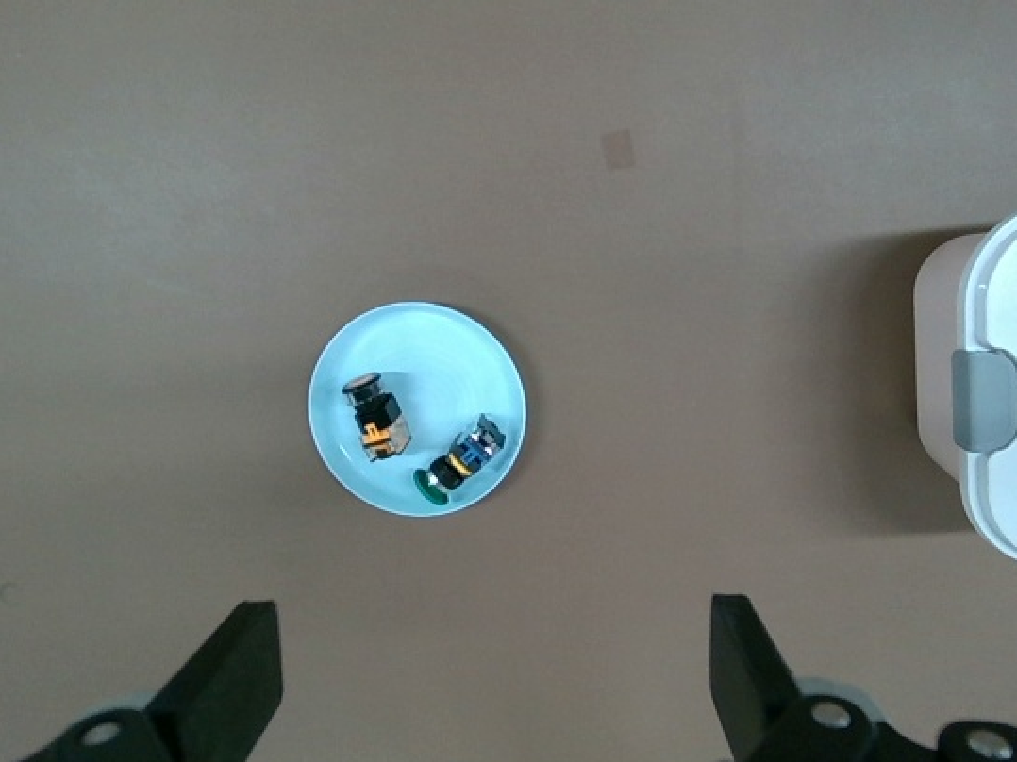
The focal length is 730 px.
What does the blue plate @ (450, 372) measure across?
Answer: My estimate is 18.3 centimeters.
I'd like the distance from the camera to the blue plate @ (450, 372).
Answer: Somewhere near 62.7 centimeters.
